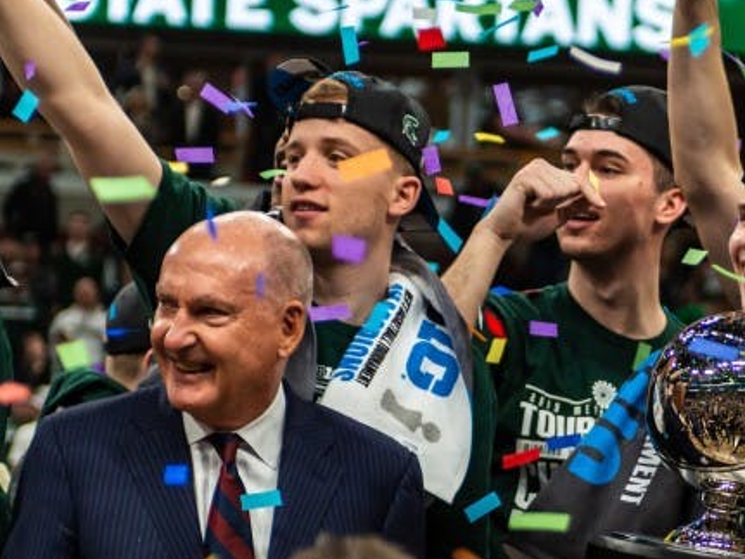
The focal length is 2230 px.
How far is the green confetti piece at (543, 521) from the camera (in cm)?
335.9
